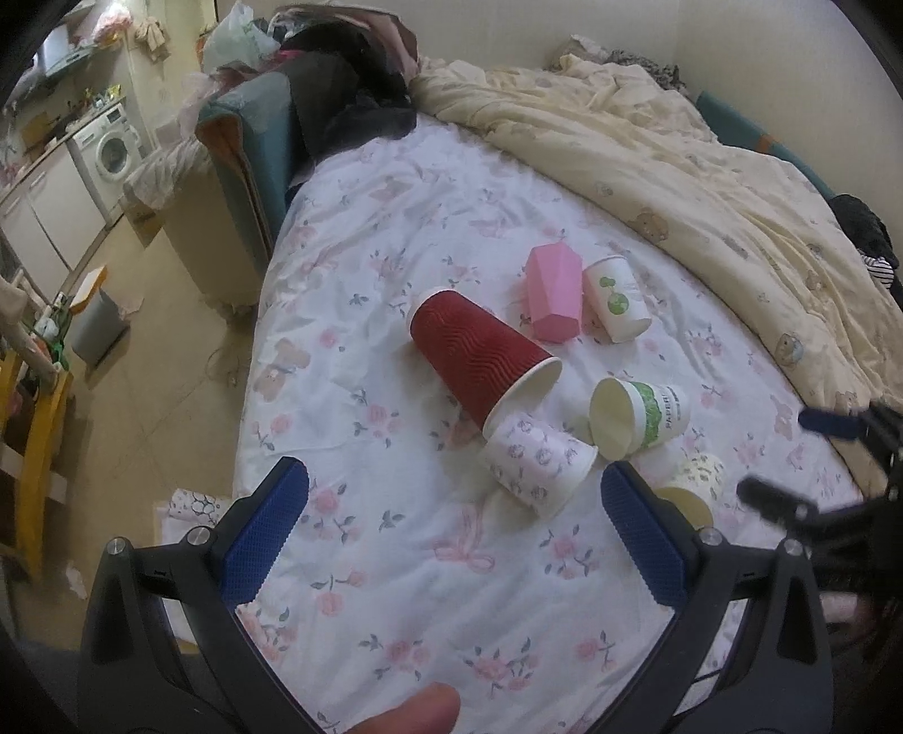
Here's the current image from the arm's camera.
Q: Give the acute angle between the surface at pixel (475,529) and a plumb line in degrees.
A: 90 degrees
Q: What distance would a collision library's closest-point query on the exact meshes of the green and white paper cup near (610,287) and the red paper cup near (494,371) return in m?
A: 0.117 meters
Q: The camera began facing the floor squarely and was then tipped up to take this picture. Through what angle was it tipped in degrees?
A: 31 degrees
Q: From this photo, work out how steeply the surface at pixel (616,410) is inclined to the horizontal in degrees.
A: 90 degrees
